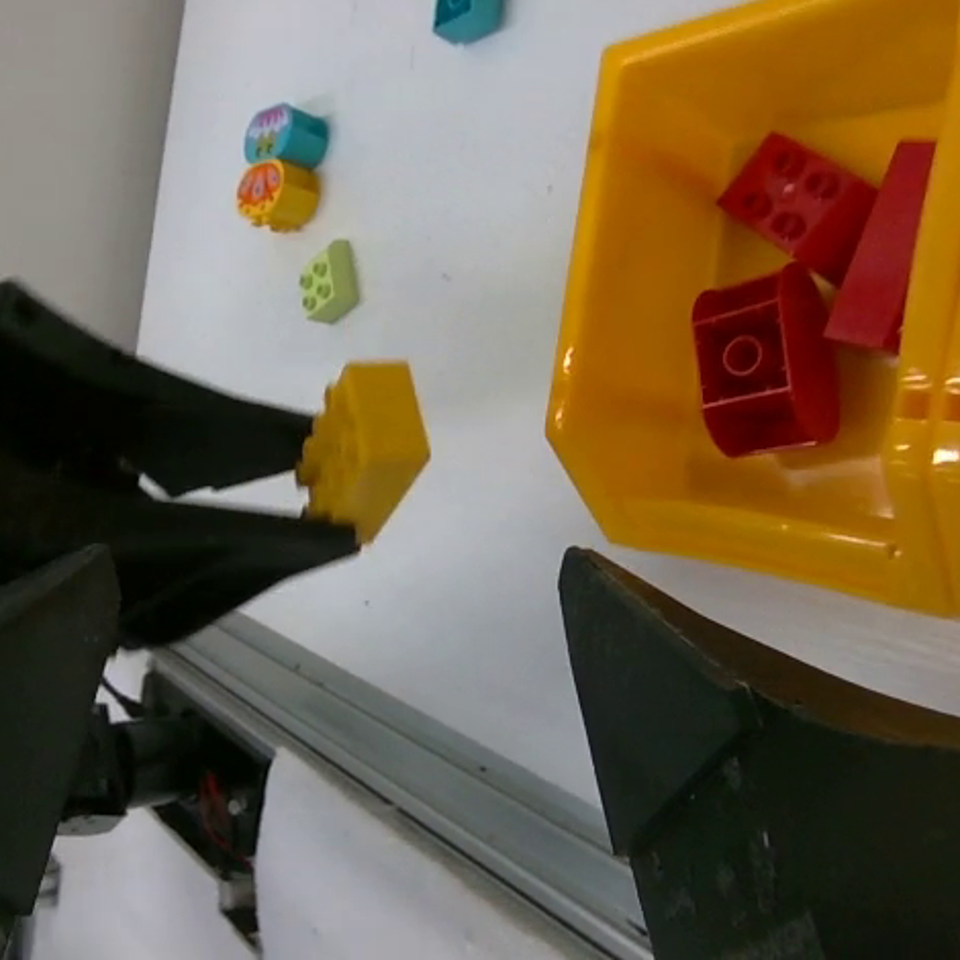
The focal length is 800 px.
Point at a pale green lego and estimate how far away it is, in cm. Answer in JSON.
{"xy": [329, 280], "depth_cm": 50.6}
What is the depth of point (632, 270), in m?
0.292
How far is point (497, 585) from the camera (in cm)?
40.2
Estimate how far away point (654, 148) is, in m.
0.290
